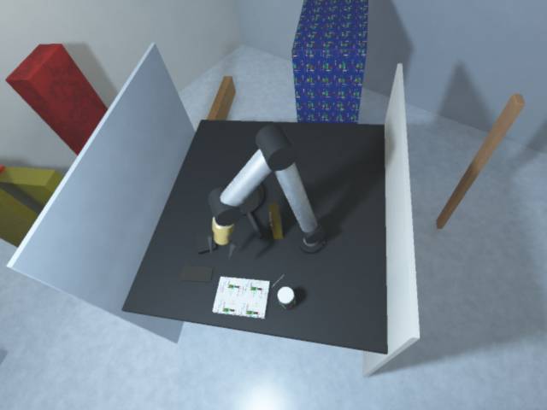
distance camera the spot at pixel column 242, row 341
Tell me briefly. Answer: 6.9 ft or so.
Using depth, how far is the box located at column 275, row 220 from the jar located at column 286, row 298? Tell me briefly. Answer: Looks like 1.1 ft.
Checking: how far is the box located at column 275, row 220 from my camera right now? Tell me briefly. Answer: Depth: 4.4 ft.
How far is the spot at pixel column 430, row 300 away from the book located at column 242, row 297? Tell me briefly. Answer: 4.6 ft or so.
Next: the jar located at column 286, row 298 or the spot at pixel column 405, row 260, which is closer to the camera? Tell me briefly. Answer: That's the spot at pixel column 405, row 260.
